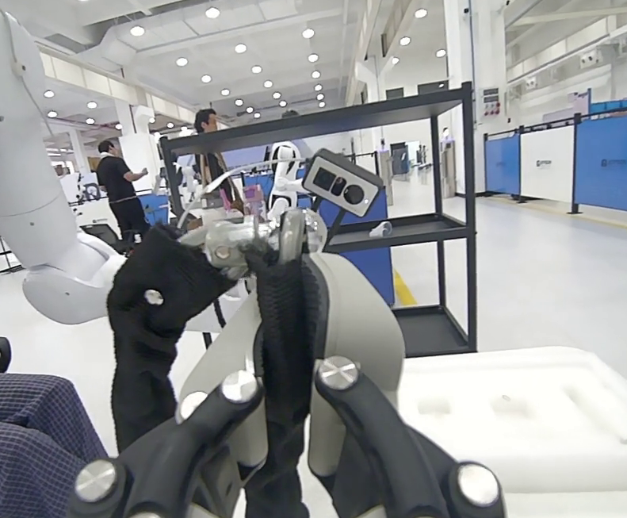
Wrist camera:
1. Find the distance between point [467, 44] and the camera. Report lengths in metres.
3.69 m
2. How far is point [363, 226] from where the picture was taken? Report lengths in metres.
1.29 m
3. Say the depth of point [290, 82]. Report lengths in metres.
6.56 m
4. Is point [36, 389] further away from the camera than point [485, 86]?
No
